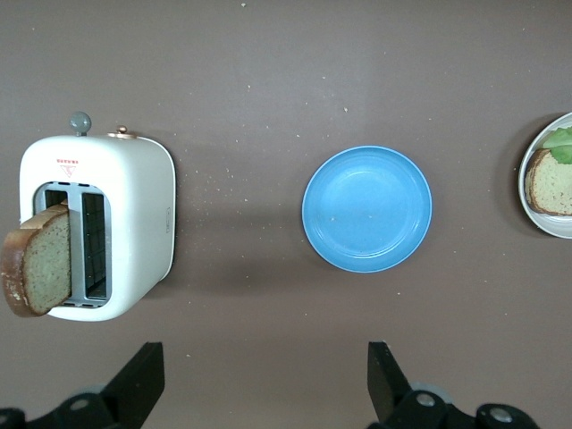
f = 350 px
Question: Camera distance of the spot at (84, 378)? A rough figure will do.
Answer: Estimated at 615 millimetres.

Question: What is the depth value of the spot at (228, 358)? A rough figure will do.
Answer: Looks like 607 millimetres.

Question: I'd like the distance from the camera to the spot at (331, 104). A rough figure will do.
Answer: It's about 522 millimetres away.

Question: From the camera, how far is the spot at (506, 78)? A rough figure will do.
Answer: I'd say 515 millimetres.

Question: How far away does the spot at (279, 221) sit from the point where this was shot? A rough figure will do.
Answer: The spot at (279, 221) sits about 558 millimetres away.

